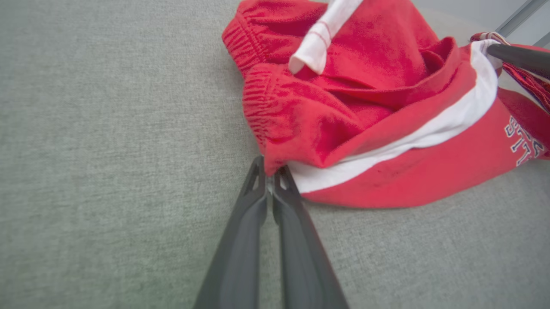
Operator: How far is the spot at 288,80 from where the picture was taken?
Robot: around 0.096 meters
Operator: Compute the depth of the spot at 439,272 in camera coordinates.
Robot: around 0.117 meters
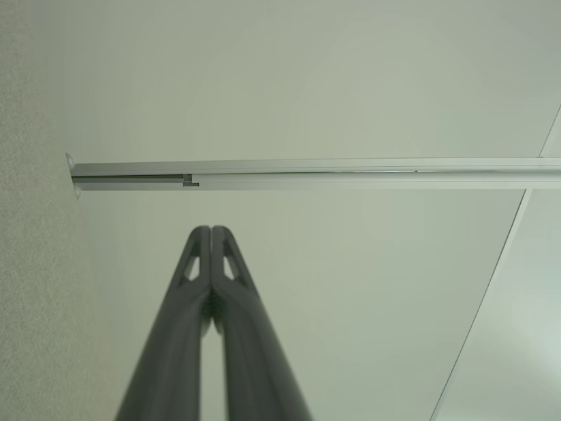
Operator: How far is the spot at 259,227 from where the picture was taken?
Robot: around 0.755 meters
Operator: Compute the depth of the spot at 44,201 in camera coordinates.
Robot: around 0.268 meters
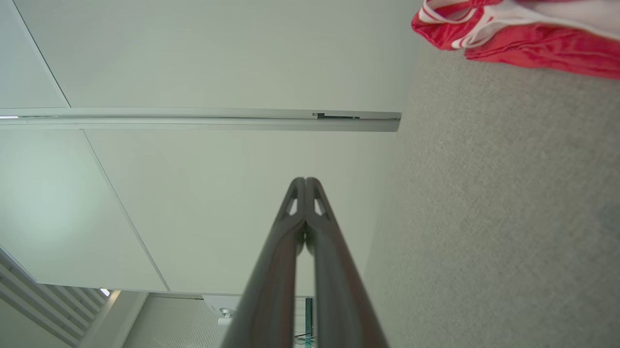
Operator: How far is the spot at 227,35 from where the picture was taken?
Robot: around 0.575 meters
Operator: Compute the depth of the spot at 434,54 in camera coordinates.
Robot: around 0.271 meters
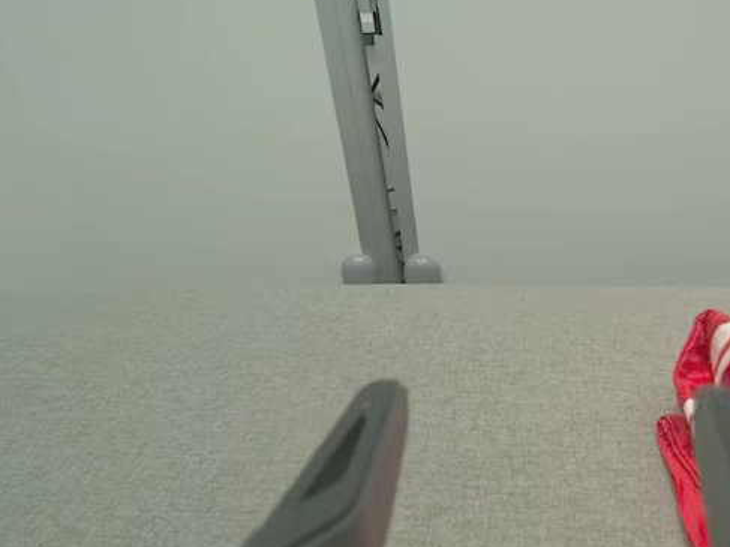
Operator: How far is the spot at 69,519 from where the picture was taken?
Robot: around 0.330 meters
Operator: Compute the depth of the spot at 149,215 in camera coordinates.
Robot: around 0.885 meters
